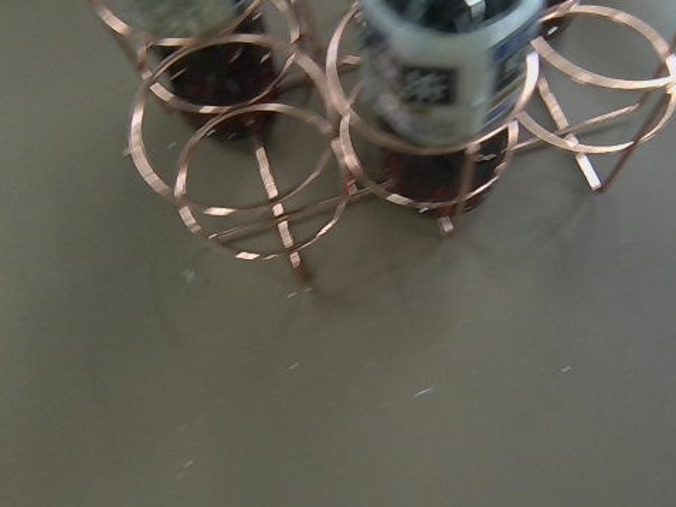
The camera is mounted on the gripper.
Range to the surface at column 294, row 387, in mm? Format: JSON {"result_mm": 348}
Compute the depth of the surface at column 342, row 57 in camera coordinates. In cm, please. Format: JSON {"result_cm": 39.7}
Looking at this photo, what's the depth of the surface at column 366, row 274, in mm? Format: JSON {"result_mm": 361}
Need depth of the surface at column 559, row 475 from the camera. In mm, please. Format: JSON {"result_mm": 323}
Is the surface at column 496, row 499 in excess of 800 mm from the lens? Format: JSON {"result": false}
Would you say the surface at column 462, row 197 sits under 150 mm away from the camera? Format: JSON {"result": false}
